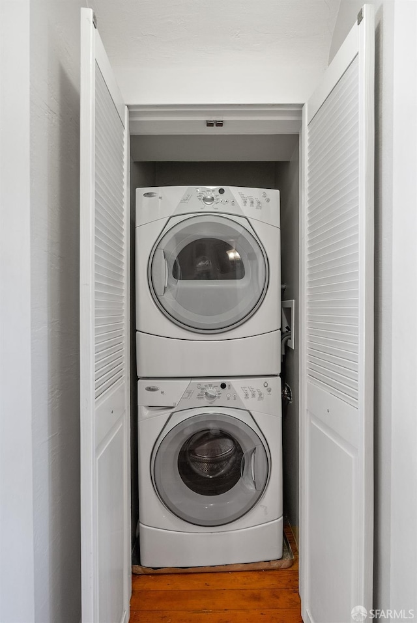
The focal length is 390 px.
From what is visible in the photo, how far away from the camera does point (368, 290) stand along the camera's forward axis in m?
1.01

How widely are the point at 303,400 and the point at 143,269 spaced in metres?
0.89

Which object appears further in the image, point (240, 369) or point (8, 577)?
point (240, 369)

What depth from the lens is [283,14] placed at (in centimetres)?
144

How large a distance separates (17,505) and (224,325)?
1089 millimetres

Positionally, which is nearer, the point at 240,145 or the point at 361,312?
the point at 361,312

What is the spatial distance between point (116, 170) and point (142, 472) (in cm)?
130

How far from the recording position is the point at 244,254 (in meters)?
1.80

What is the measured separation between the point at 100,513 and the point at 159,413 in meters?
0.70

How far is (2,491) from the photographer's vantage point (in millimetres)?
853

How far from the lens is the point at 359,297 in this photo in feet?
3.40

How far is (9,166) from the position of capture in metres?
0.89

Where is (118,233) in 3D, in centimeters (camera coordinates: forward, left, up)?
(140, 32, 28)

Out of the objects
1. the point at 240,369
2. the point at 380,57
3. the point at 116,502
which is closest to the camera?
the point at 380,57

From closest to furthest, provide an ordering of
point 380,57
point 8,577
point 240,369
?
point 8,577, point 380,57, point 240,369

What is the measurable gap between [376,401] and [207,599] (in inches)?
47.8

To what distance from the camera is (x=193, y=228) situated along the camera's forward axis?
1.78m

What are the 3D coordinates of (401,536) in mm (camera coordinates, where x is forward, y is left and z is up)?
(944, -466, -544)

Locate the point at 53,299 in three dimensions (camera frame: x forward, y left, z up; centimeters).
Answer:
(110, 43, 3)

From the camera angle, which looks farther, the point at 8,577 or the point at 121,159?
the point at 121,159

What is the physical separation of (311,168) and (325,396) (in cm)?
83

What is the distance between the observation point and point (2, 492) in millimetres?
853

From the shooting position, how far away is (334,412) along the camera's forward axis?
121cm
